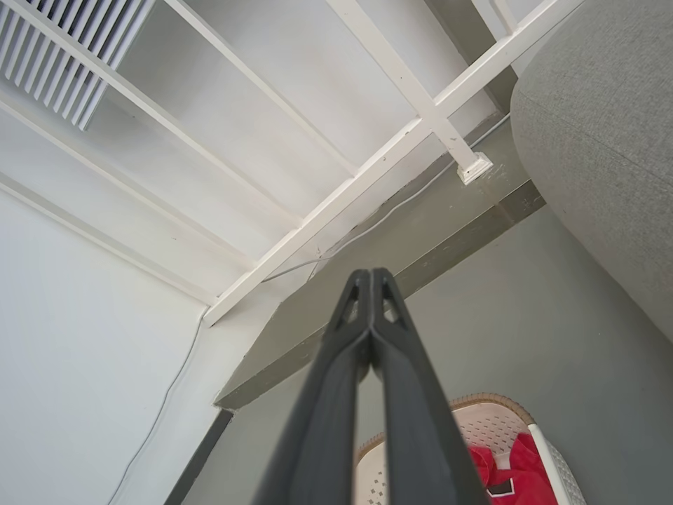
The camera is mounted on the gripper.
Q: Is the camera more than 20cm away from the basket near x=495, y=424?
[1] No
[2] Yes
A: 2
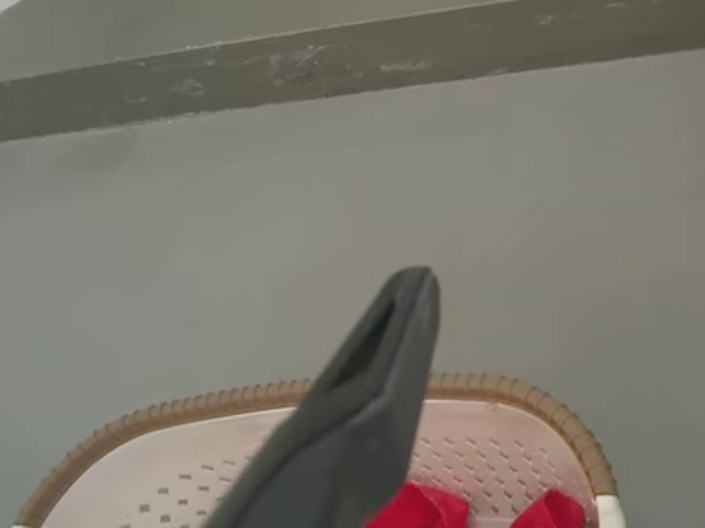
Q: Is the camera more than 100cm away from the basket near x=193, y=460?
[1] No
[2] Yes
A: 1
